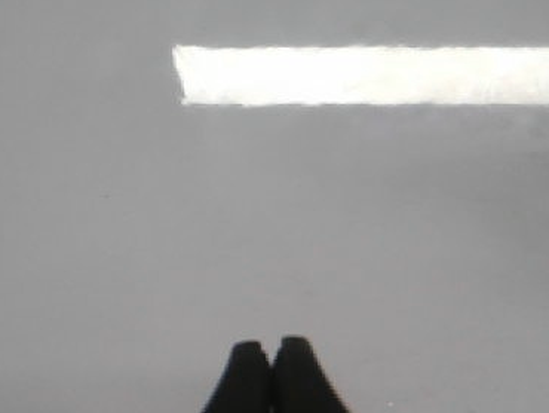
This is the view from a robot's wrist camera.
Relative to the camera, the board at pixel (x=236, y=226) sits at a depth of 294 mm.
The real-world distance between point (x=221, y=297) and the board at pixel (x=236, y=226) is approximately 30 mm.
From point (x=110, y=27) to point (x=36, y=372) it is 152 mm.
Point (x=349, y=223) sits 292 mm from the camera.
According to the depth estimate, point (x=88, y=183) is 303 mm from the camera.
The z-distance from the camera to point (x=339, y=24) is 321 mm.
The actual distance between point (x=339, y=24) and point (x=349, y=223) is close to 92 mm.
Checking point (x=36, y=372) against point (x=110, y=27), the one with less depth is point (x=36, y=372).
